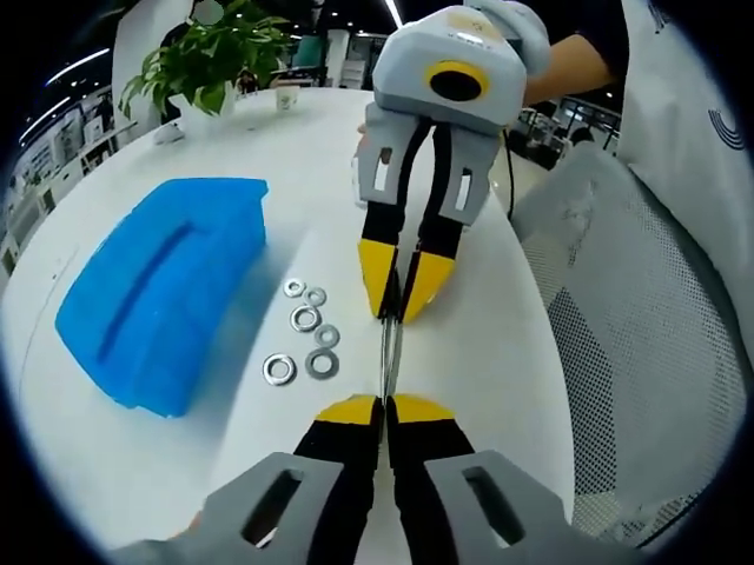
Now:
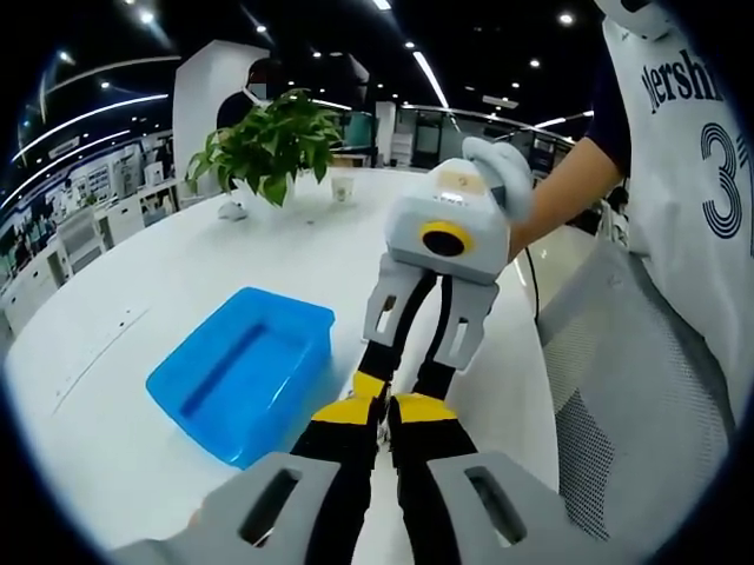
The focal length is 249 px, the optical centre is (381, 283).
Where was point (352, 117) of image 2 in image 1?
[302, 41]
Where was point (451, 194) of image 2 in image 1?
moved
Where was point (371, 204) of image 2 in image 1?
[318, 112]
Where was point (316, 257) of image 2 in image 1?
[254, 155]
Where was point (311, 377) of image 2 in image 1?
[240, 271]
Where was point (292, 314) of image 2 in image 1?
[218, 199]
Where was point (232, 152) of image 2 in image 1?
[170, 68]
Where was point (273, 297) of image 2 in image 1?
[197, 182]
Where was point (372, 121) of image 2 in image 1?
[323, 43]
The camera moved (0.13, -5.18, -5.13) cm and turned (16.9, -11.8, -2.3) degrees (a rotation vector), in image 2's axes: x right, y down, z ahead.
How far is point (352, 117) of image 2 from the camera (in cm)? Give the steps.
In image 1: (302, 41)
Lens distortion: too large to triangulate
Estimated depth ≈ 143.2 cm
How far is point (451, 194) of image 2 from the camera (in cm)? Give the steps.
In image 1: it moved, so can't triangulate
Estimated depth ≈ 11.2 cm
